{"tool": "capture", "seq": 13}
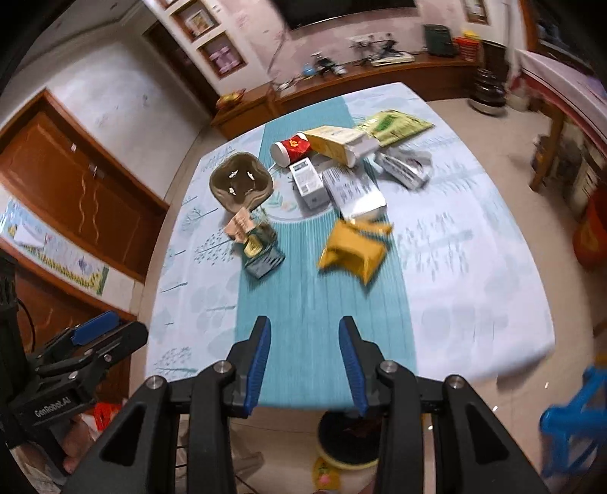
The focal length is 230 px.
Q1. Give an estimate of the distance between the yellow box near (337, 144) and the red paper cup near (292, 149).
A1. approx. 11.3 cm

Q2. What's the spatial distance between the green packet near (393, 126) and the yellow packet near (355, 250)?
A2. approx. 25.1 cm

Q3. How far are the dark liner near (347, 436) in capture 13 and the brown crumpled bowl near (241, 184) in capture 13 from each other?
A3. approx. 84.8 cm

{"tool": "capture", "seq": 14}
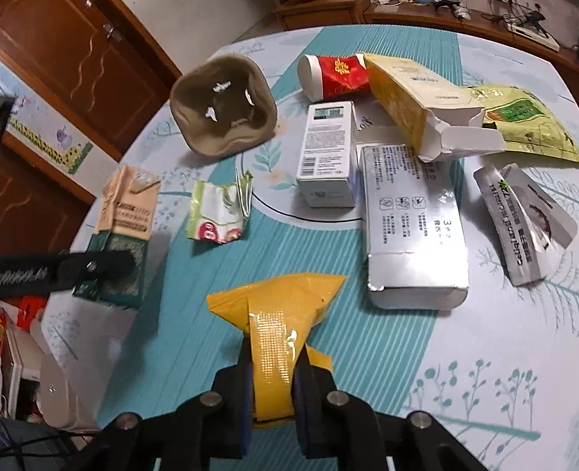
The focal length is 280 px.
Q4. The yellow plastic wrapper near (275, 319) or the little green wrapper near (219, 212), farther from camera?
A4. the little green wrapper

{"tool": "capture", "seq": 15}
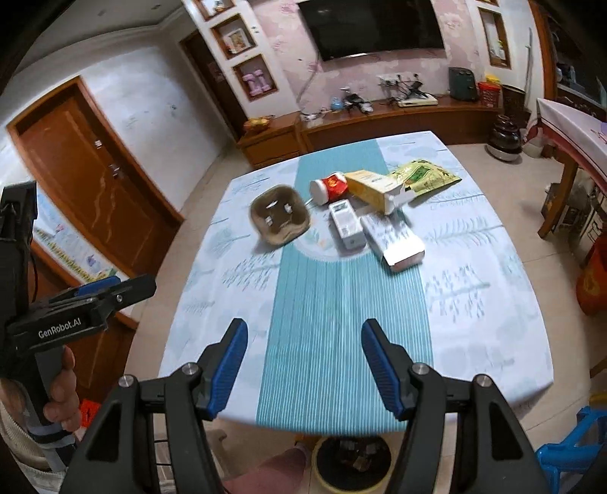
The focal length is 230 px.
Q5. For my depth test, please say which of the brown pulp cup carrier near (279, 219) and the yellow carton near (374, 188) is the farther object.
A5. the brown pulp cup carrier

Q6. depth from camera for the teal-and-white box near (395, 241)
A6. approx. 32.6 cm

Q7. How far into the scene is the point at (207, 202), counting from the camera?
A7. approx. 222.4 cm

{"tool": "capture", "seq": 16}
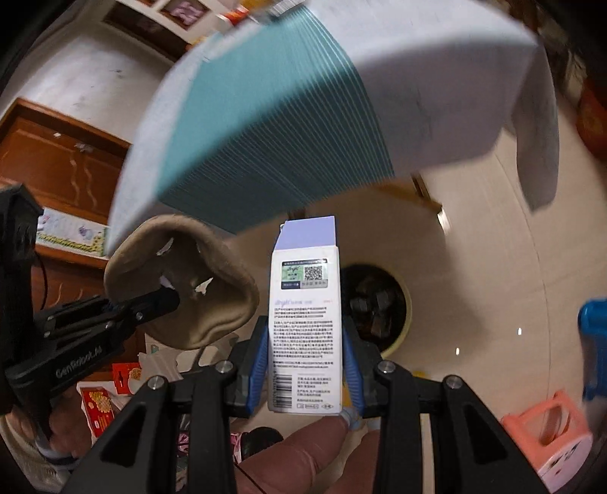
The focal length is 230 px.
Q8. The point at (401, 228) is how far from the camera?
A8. approx. 70.0 cm

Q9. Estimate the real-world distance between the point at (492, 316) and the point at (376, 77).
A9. approx. 70.7 cm

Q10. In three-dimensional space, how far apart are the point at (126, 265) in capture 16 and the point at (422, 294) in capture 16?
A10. approx. 70.7 cm

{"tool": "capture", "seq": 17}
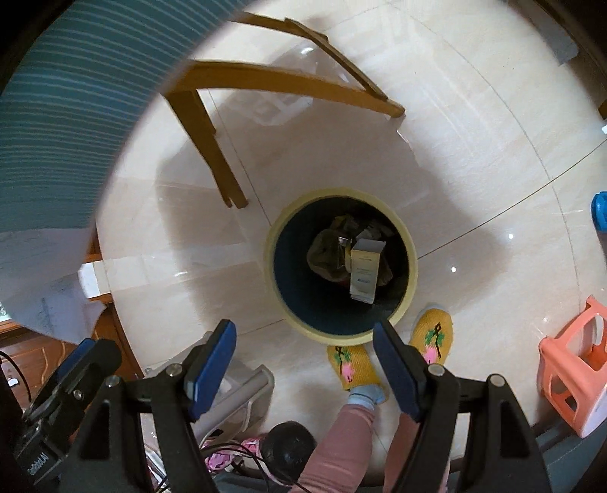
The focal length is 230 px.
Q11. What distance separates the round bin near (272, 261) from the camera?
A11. approx. 37.3 cm

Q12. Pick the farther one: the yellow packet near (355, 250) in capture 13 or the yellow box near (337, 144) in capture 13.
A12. the yellow box

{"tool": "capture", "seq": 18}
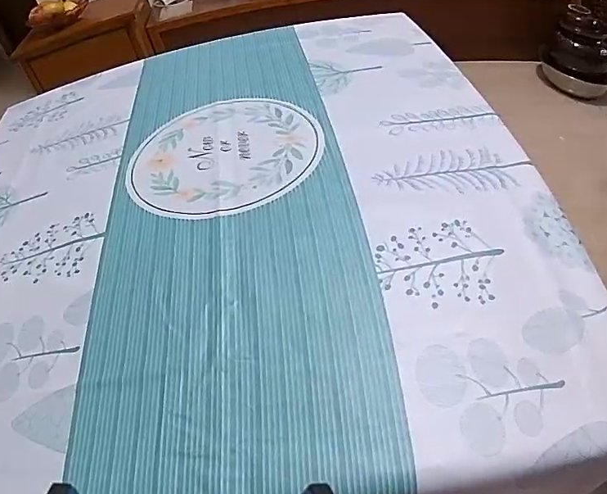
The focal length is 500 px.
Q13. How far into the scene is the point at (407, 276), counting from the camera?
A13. approx. 36.3 cm

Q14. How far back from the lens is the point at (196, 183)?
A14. approx. 46.7 cm

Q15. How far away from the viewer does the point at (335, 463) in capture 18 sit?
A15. approx. 27.3 cm

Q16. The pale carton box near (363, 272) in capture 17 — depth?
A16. approx. 40.2 cm

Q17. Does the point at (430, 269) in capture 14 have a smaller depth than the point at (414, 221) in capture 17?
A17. yes

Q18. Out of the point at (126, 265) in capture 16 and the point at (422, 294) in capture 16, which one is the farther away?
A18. the point at (422, 294) in capture 16

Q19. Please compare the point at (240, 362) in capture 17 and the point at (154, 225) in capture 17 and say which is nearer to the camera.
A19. the point at (240, 362) in capture 17

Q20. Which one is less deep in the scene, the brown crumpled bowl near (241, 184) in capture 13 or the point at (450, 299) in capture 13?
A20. the point at (450, 299) in capture 13

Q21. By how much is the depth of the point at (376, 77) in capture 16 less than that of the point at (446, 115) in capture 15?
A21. 115.6 cm

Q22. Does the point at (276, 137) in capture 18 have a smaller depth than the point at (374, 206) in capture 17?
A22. no

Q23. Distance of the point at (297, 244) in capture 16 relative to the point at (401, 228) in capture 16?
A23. approx. 66.5 cm

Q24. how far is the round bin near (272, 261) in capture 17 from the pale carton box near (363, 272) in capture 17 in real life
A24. approx. 16.2 cm

